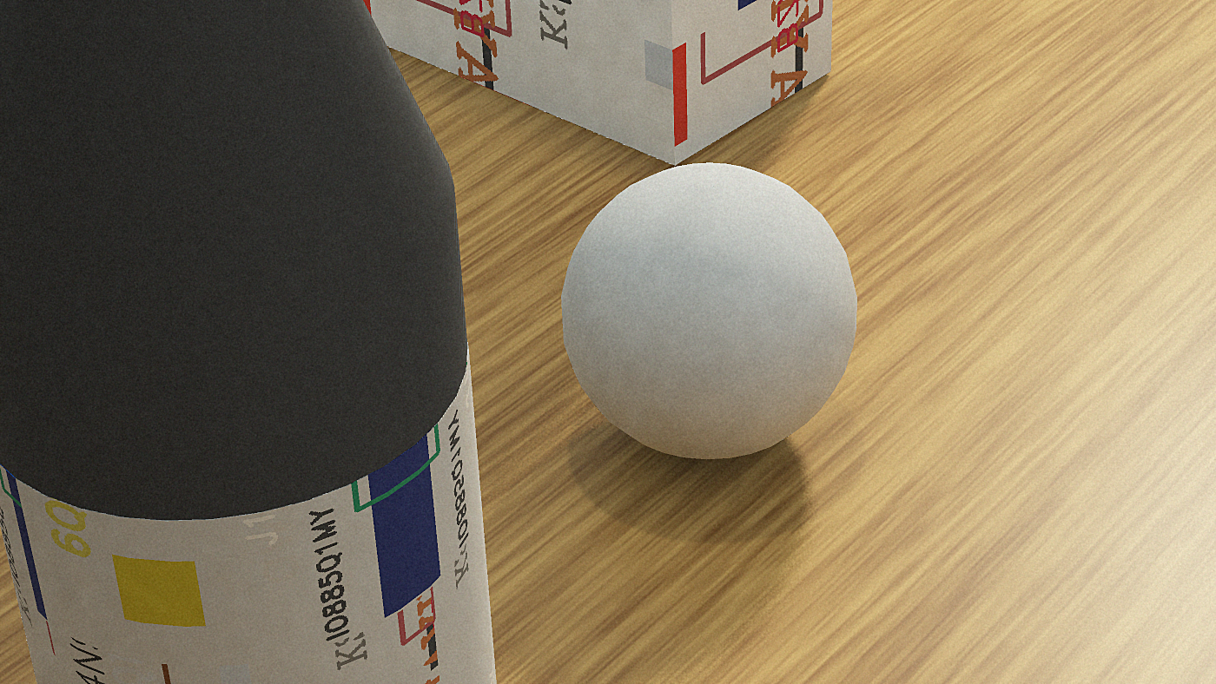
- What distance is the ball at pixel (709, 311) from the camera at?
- 0.419 metres
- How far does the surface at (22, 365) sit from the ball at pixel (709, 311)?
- 0.184 metres
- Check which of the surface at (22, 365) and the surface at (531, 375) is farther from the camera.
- The surface at (531, 375)
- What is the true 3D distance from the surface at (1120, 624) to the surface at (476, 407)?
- 0.137 metres
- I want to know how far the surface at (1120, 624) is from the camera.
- 0.412 metres
